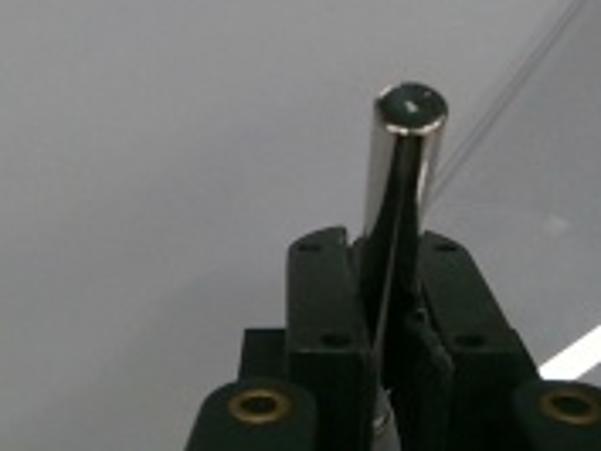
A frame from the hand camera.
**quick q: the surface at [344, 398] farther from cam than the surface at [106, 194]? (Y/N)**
N.

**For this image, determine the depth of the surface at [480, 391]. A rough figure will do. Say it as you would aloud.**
Seventy-eight millimetres.

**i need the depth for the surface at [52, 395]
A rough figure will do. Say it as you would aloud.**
One hundred twenty-one millimetres.

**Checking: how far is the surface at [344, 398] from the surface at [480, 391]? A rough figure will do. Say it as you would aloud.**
Fifteen millimetres.

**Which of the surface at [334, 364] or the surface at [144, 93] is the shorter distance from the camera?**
The surface at [334, 364].

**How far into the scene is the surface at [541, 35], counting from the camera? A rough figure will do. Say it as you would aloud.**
One hundred sixty-nine millimetres.

